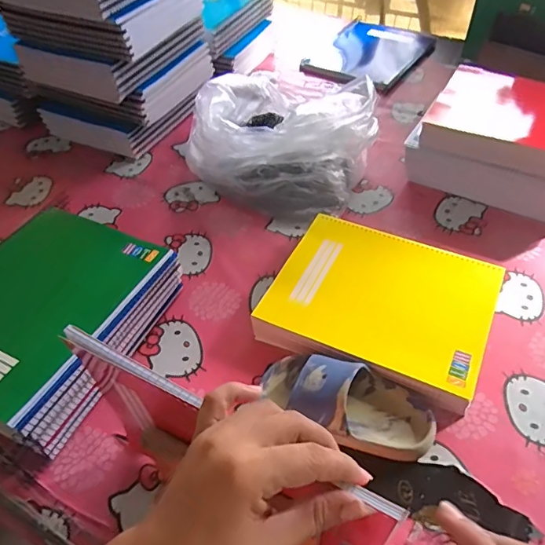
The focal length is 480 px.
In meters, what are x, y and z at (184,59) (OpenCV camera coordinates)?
(-0.156, -0.379, 0.855)

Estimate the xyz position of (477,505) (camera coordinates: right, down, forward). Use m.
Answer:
(0.192, 0.217, 0.449)

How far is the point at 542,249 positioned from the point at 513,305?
12.1cm

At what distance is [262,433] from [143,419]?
0.587 ft

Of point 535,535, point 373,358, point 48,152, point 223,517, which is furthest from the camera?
point 48,152

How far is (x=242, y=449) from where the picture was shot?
24.2 cm

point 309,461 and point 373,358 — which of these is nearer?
point 309,461

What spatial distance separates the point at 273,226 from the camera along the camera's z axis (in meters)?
0.719

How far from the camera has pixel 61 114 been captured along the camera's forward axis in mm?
900

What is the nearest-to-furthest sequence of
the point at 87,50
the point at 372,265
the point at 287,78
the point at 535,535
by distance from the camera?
the point at 535,535, the point at 372,265, the point at 87,50, the point at 287,78

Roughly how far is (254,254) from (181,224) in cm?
13.4

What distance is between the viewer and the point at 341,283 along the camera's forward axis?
1.948ft

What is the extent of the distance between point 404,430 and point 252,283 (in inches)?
10.55

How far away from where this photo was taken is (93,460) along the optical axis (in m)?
0.489

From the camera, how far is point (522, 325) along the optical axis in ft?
1.910

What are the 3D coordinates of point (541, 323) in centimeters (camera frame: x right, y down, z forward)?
(32.7, 6.2, 58.5)

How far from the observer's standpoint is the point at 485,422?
0.503 meters

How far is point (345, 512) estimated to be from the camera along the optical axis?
0.255 meters

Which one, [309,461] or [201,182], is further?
[201,182]

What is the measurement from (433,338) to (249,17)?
80.8 cm

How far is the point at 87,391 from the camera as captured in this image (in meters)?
0.504

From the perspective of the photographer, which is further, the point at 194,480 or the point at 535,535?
the point at 535,535

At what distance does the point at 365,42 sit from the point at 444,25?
30.44 inches
